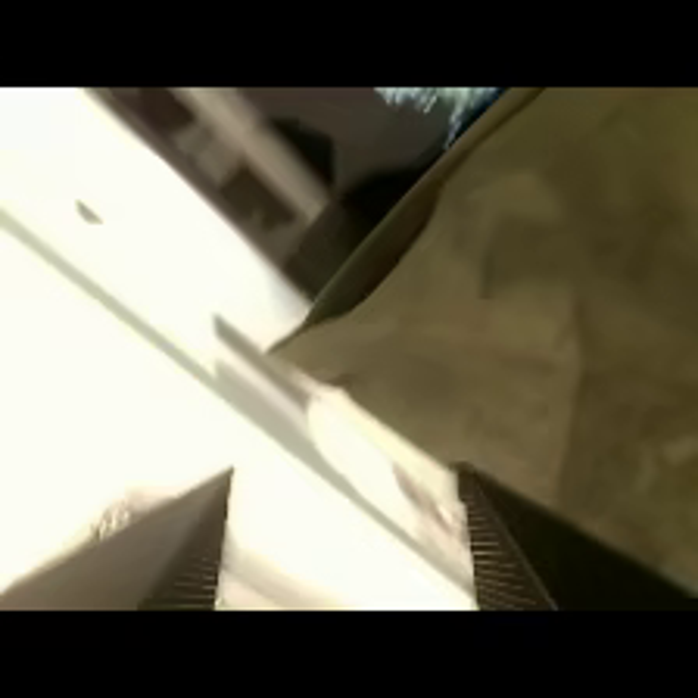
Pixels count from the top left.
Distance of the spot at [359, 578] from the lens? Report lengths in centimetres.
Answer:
37.7 centimetres
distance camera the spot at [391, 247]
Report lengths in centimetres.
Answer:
25.6 centimetres
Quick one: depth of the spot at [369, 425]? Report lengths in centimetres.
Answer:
33.4 centimetres
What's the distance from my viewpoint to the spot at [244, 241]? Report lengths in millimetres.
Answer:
283 millimetres
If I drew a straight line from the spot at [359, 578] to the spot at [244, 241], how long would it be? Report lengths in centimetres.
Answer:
18.7 centimetres
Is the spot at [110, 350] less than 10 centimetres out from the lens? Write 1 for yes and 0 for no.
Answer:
0
